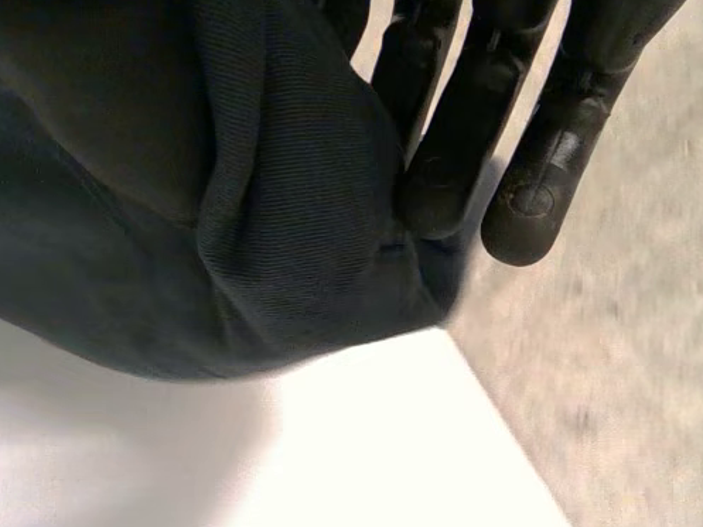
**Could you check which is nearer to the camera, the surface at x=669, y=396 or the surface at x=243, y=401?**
The surface at x=243, y=401.

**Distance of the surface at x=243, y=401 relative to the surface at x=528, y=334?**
~37.1 cm.

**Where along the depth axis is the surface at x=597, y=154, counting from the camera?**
~58.1 cm.

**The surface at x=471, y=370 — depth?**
~63.5 cm.

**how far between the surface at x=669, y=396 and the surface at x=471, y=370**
~19.6 cm.

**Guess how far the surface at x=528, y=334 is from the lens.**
~60.5 cm.

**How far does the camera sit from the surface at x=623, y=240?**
~56.1 cm.

